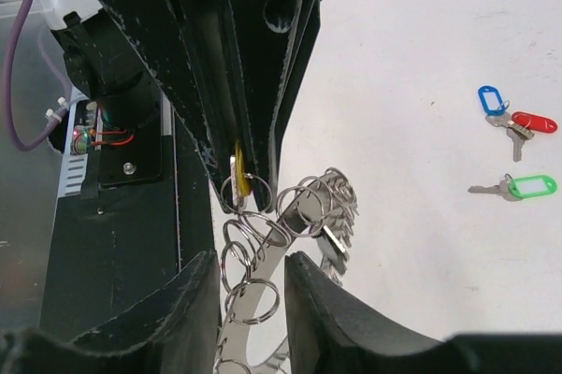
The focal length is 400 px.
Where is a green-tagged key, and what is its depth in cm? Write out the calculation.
Location: (536, 185)
Edges: (508, 189), (556, 184)
Size in the image = √((556 - 508)² + (189 - 184)²) = 48 px
Actual size ≈ 5.1 cm
Distance from the camera = focal length · actual size / size in the image = 400 · 5.1 / 48 = 42.5 cm
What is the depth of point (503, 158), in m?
0.430
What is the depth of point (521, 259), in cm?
37.1
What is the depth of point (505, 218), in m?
0.394
